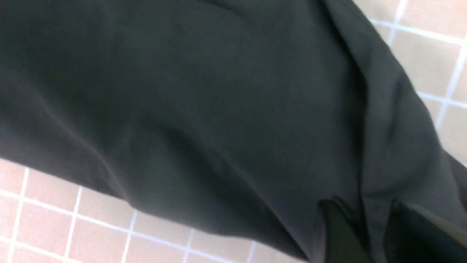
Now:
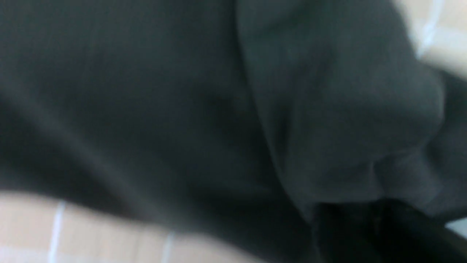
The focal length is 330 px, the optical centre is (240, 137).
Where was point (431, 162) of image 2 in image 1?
out of view
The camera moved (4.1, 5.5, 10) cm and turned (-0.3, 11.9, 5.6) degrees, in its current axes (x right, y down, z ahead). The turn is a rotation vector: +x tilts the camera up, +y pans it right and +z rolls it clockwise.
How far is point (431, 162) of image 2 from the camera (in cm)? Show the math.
Match in image 1: out of view, so can't triangulate
Depth by eye: about 13.9 cm
